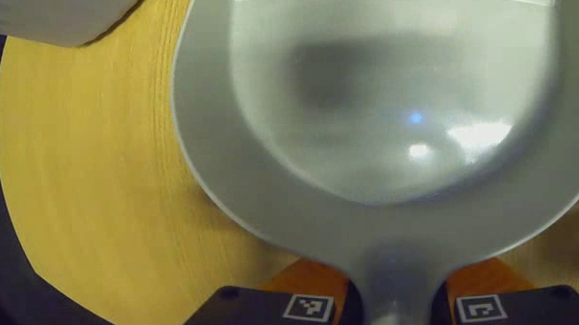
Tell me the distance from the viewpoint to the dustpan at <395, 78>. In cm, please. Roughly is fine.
Roughly 14 centimeters.
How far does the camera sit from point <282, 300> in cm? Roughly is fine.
Roughly 9 centimeters.
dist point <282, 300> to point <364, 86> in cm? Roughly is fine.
Roughly 11 centimeters.
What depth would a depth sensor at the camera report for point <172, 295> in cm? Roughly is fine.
Roughly 21 centimeters.
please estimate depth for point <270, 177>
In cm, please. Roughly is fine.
Roughly 15 centimeters.
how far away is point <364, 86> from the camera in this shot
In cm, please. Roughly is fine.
Roughly 14 centimeters.
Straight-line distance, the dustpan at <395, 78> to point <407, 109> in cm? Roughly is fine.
Roughly 2 centimeters.
